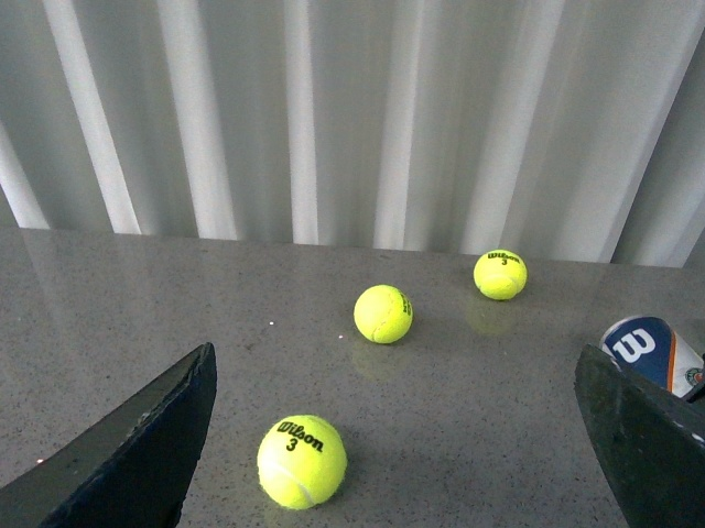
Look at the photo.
In the gripper's forward direction, the gap from the tips to the can at column 642, row 341 measures 20.4 cm.
With respect to the gripper tips, the lateral displacement of the can at column 642, row 341 is 23.1 cm to the right.
